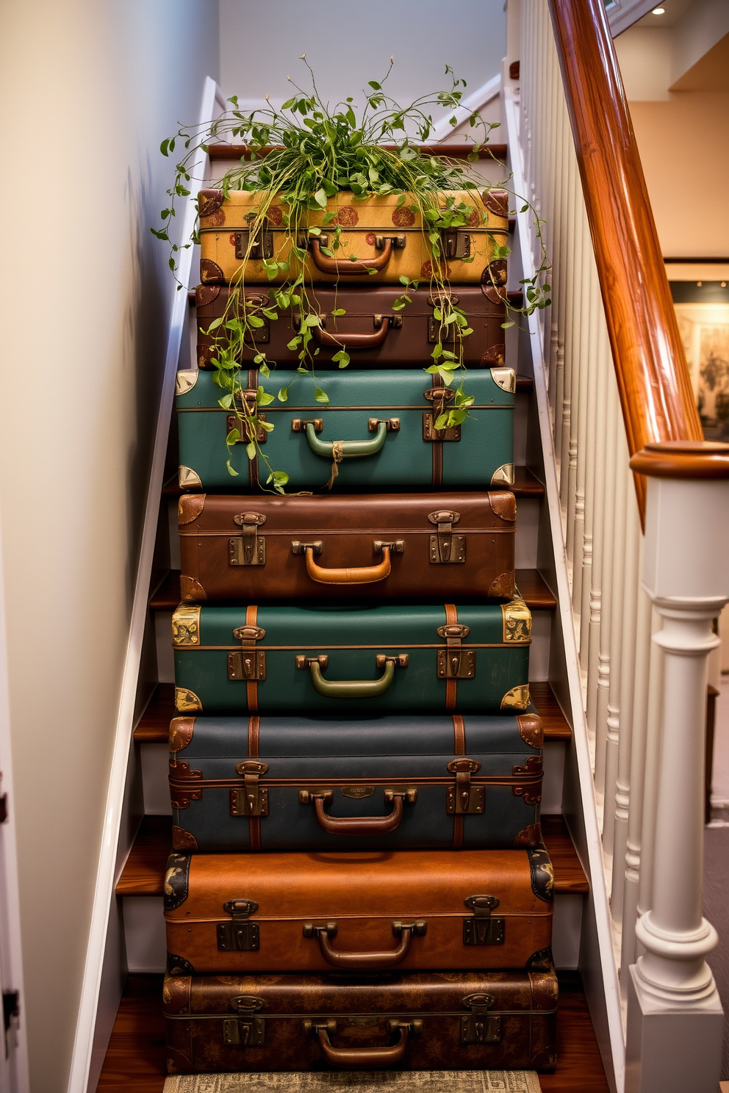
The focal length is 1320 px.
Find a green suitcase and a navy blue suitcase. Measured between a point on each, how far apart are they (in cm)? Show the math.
Green suitcase: at (352, 658), depth ≈ 231.1 cm
Navy blue suitcase: at (356, 781), depth ≈ 228.9 cm
Difference across the image ≈ 21.3 cm
Depth difference = 231.1 − 228.9 = 2.2 cm
Total distance = √(difference across the image² + depth difference²) = √(21.3² + 2.2²) = 21.4 cm
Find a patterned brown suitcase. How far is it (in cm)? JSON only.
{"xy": [363, 1022], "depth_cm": 222.9}
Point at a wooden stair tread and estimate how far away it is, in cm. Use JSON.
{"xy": [159, 848], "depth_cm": 248.0}
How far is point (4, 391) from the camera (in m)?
1.891
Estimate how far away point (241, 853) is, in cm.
233.2
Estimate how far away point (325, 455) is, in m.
2.355
